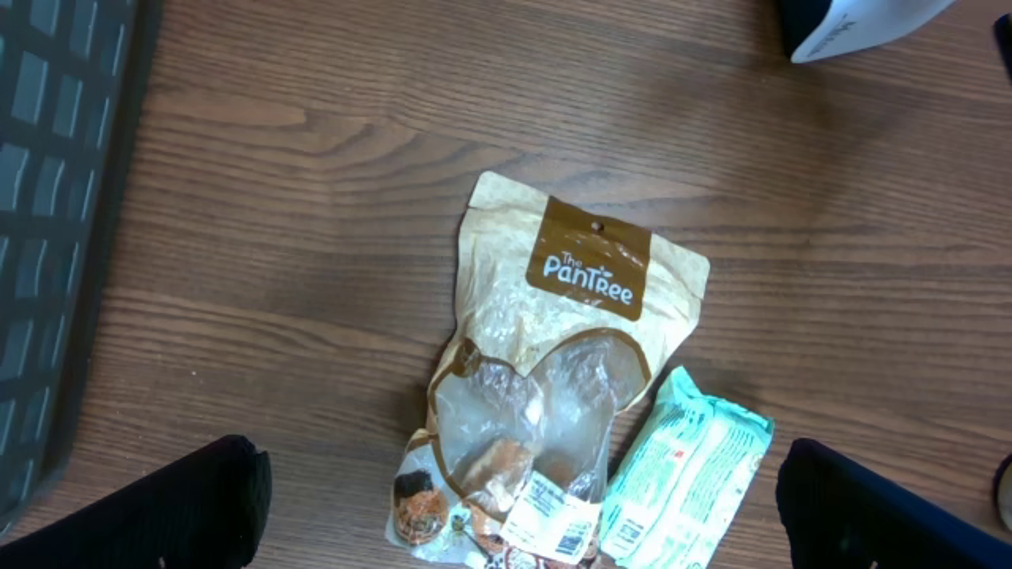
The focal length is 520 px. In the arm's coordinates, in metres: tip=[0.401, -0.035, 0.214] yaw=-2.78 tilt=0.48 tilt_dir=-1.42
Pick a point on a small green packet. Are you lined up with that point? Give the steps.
Small green packet: pixel (690, 465)
Where the gripper would land: (470, 349)
Gap right in the picture ≈ 0.131 m
Gap up in the picture ≈ -0.071 m
Picture right, in the arm's axes = (cos(yaw), sin(yaw)) = (cos(-2.78), sin(-2.78)) = (-0.935, -0.354)
Picture up, in the arm's axes = (-sin(yaw), cos(yaw)) = (0.354, -0.935)
Move = gap right × picture right + gap up × picture up = 0.131 × (-0.935, -0.354) + (-0.071) × (0.354, -0.935) = (-0.148, 0.020) m
Target = tip + move = (0.401, -0.035) + (-0.148, 0.020) = (0.253, -0.015) m
Length of the move = √((-0.148)² + 0.020²) = 0.149 m
Lined up (within 0.02 m)? 0.149 ≥ 0.02, so no
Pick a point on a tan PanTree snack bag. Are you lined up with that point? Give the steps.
Tan PanTree snack bag: pixel (581, 290)
Where the gripper would land: (470, 349)
Gap right in the picture ≈ 0.060 m
Gap up in the picture ≈ 0.033 m
Picture right, in the arm's axes = (cos(yaw), sin(yaw)) = (cos(-2.78), sin(-2.78)) = (-0.935, -0.354)
Picture up, in the arm's axes = (-sin(yaw), cos(yaw)) = (0.354, -0.935)
Move = gap right × picture right + gap up × picture up = 0.060 × (-0.935, -0.354) + 0.033 × (0.354, -0.935) = (-0.044, -0.052) m
Target = tip + move = (0.401, -0.035) + (-0.044, -0.052) = (0.357, -0.087) m
Length of the move = √((-0.044)² + (-0.052)²) = 0.068 m
Lined up (within 0.02 m)? 0.068 ≥ 0.02, so no
